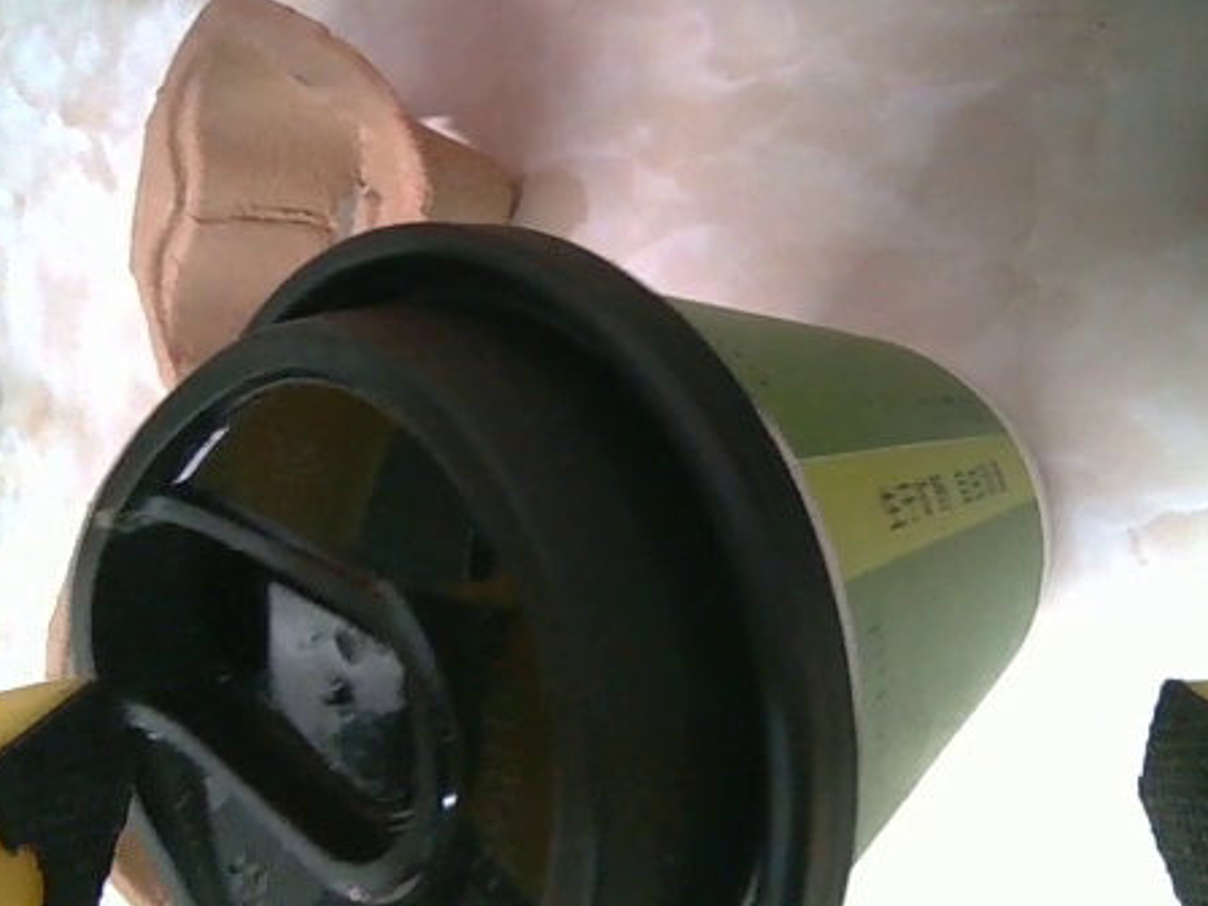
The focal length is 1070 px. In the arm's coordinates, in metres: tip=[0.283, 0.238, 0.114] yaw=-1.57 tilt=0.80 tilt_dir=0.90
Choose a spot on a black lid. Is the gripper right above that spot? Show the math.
Black lid: pixel (443, 648)
Where the gripper would land: (638, 735)
Offset right in the image ≈ -0.007 m
Offset up in the image ≈ 0.010 m
Image right, in the arm's axes = (cos(yaw), sin(yaw)) = (cos(-1.57), sin(-1.57)) = (0.001, -1.000)
Image up, in the arm's axes = (-sin(yaw), cos(yaw)) = (1.000, 0.001)
Move = offset right × image right + offset up × image up = -0.007 × (0.001, -1.000) + 0.010 × (1.000, 0.001) = (0.010, 0.007) m
Target = tip + move = (0.283, 0.238) + (0.010, 0.007) = (0.293, 0.245) m
Length of the move = √(0.010² + 0.007²) = 0.012 m
Lined up (within 0.02 m)? 0.012 < 0.02, so yes
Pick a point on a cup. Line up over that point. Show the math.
Cup: pixel (901, 513)
Where the gripper would land: (638, 735)
Offset right in the image ≈ 0.009 m
Offset up in the image ≈ 0.016 m
Image right, in the arm's axes = (cos(yaw), sin(yaw)) = (cos(-1.57), sin(-1.57)) = (0.001, -1.000)
Image up, in the arm's axes = (-sin(yaw), cos(yaw)) = (1.000, 0.001)
Move = offset right × image right + offset up × image up = 0.009 × (0.001, -1.000) + 0.016 × (1.000, 0.001) = (0.016, -0.009) m
Target = tip + move = (0.283, 0.238) + (0.016, -0.009) = (0.299, 0.229) m
Length of the move = √(0.016² + (-0.009)²) = 0.018 m
Lined up before moving (within 0.02 m)? 0.018 < 0.02, so yes
